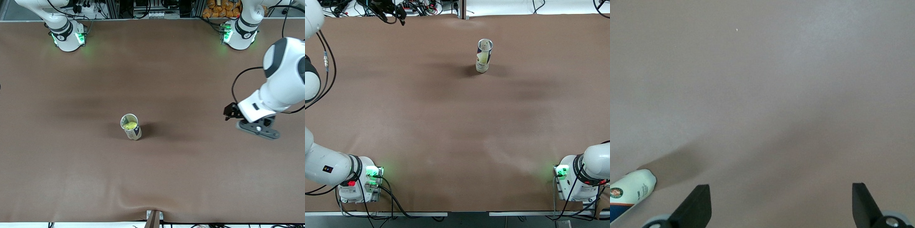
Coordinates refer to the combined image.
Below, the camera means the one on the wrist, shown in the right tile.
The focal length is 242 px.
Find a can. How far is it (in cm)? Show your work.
Position in the image: (623, 196)
Edges: (612, 184), (629, 208)
Size in the image = √((629 - 612)² + (208 - 184)²) = 29 px
Physical size ≈ 6.6 cm
Depth = focal length · physical size / size in the image = 242 · 6.6 / 29 = 55.1 cm
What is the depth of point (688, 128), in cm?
59.5
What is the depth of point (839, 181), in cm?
59.4
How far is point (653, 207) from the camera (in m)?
0.628
